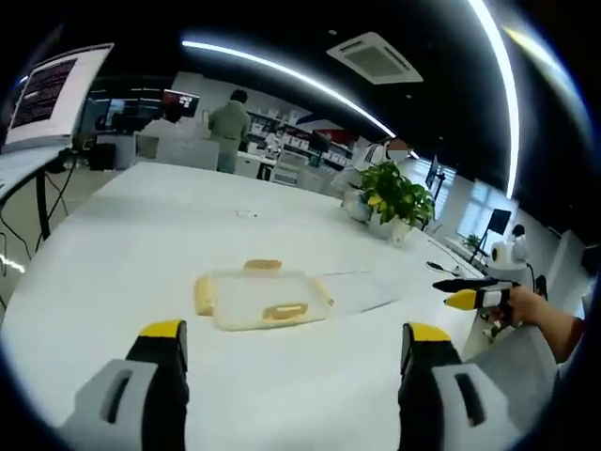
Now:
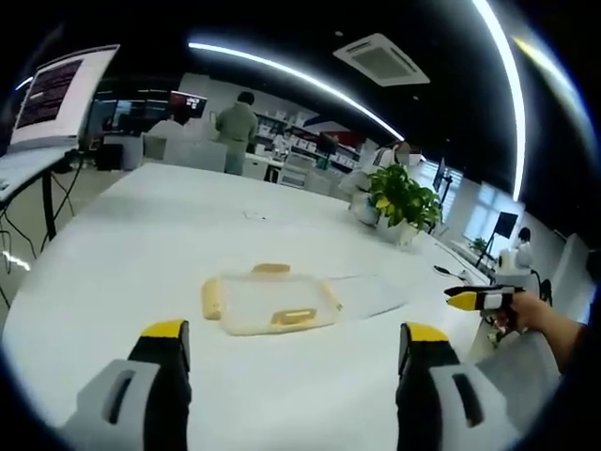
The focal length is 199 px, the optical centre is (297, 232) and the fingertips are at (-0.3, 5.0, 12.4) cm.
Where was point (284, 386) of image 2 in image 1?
[277, 381]
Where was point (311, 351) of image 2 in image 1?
[303, 346]
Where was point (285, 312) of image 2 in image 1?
[276, 307]
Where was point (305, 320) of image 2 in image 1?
[297, 315]
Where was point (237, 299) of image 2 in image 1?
[229, 295]
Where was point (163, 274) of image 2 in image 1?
[156, 272]
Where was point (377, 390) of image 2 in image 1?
[374, 386]
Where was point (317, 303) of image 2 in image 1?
[309, 299]
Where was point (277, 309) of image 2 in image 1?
[269, 304]
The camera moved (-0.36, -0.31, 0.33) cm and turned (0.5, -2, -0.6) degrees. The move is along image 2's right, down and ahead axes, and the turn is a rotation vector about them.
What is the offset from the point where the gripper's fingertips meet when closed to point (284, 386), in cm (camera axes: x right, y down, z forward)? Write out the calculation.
Match in image 1: (277, 381)
Lens distortion: too large to triangulate
Depth ≈ 15.4 cm
Right of the camera ≈ -1.3 cm
Down from the camera ≈ 15.3 cm
From the fingertips = (right, down, depth) - fingertips = (-1.3, 15.3, 15.4) - (-0.3, 5.0, 12.4) = (-1.0, 10.3, 3.0) cm
Between the fingers? no
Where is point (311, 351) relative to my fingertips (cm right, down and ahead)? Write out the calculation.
Match in image 1: (303, 346)
Lens distortion: too large to triangulate
Depth ≈ 20.7 cm
Right of the camera ≈ 1.7 cm
Down from the camera ≈ 14.2 cm
From the fingertips = (right, down, depth) - fingertips = (1.7, 14.2, 20.7) - (-0.3, 5.0, 12.4) = (2.0, 9.2, 8.3) cm
Between the fingers? no
